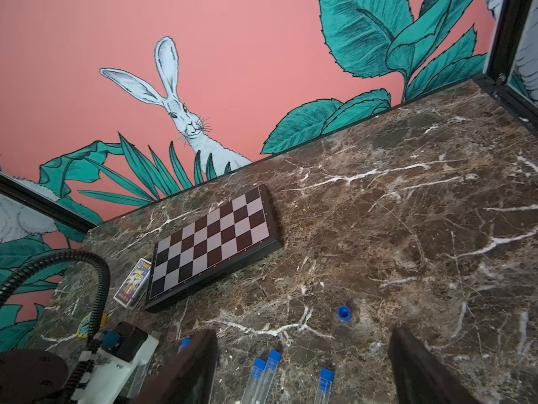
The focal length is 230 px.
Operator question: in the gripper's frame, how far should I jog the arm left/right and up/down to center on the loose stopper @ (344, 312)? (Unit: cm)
right 5.8 cm, down 16.3 cm
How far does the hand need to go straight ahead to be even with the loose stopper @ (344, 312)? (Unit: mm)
149 mm
